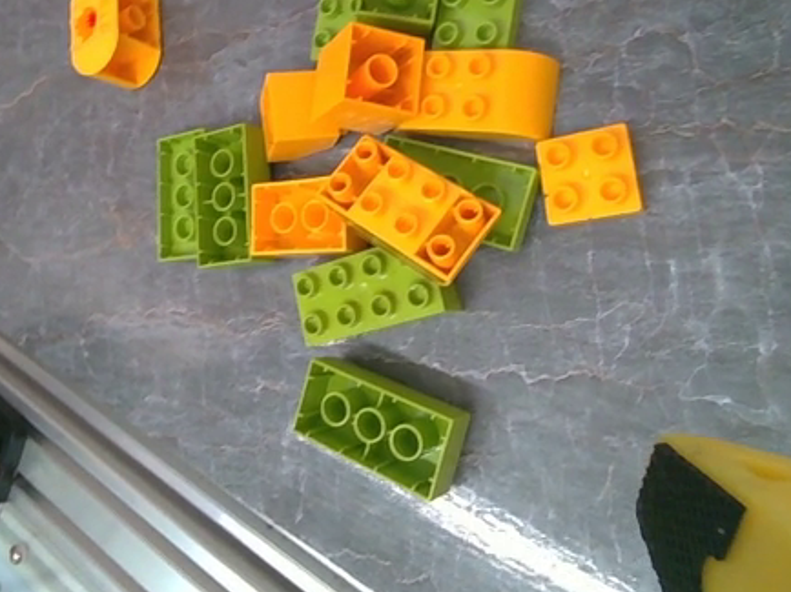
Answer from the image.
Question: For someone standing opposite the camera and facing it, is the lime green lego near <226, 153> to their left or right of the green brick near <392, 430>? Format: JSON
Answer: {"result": "right"}

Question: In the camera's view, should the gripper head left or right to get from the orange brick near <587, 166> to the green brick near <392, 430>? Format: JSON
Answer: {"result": "left"}

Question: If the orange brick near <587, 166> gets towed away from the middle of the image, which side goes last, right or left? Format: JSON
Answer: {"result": "left"}

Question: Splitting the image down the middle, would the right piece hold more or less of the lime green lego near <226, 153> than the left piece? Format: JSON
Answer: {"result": "less"}

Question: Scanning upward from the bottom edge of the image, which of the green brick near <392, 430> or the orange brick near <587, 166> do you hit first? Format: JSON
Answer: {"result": "the green brick"}

